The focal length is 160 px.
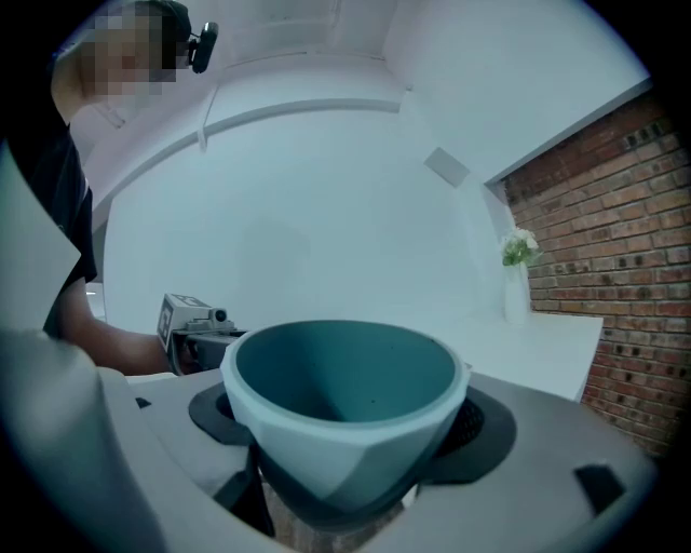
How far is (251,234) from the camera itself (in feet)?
1.967

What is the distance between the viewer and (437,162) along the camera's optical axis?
2.236 ft

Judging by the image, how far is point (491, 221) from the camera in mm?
603

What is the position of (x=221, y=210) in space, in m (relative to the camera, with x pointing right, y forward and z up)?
(-0.551, 0.587, 0.302)

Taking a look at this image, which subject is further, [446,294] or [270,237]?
[446,294]

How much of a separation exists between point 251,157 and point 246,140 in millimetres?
139

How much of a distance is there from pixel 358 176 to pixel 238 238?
596 millimetres

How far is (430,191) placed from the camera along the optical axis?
72.8 centimetres

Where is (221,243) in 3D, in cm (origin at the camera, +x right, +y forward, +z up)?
(-52.4, 58.0, 14.6)

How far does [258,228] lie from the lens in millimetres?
605

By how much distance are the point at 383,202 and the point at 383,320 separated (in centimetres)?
51.5

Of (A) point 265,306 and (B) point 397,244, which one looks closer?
(A) point 265,306

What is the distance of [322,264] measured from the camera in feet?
2.067

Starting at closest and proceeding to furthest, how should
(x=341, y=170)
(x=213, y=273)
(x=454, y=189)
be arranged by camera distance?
(x=213, y=273) < (x=341, y=170) < (x=454, y=189)

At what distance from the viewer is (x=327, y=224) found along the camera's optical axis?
64.4 centimetres

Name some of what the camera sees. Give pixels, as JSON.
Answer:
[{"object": "cup", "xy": [346, 394]}]

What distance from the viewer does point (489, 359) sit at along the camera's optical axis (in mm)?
385

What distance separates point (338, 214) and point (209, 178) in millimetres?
677
